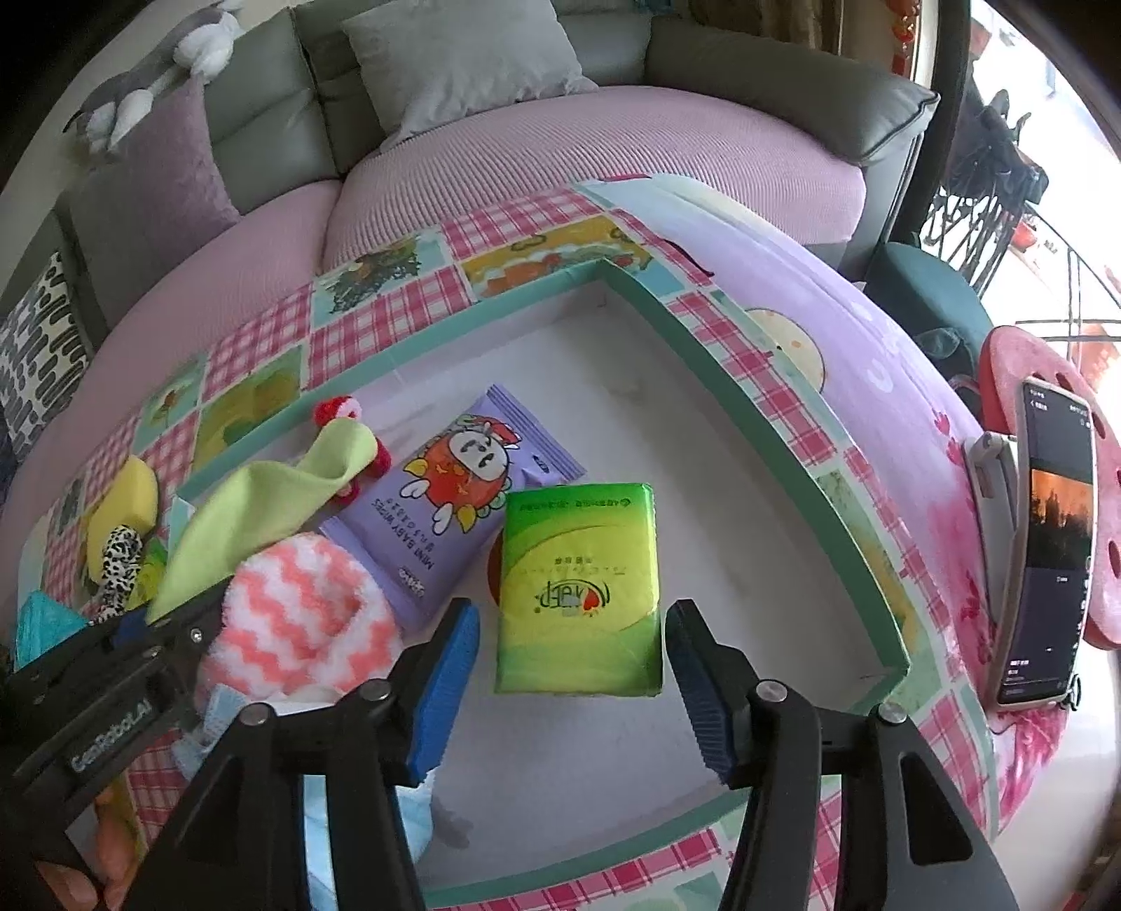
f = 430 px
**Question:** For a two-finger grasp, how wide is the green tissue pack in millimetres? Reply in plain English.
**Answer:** The green tissue pack is roughly 44 mm across.

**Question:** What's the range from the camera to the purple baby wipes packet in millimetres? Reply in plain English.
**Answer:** The depth of the purple baby wipes packet is 160 mm.

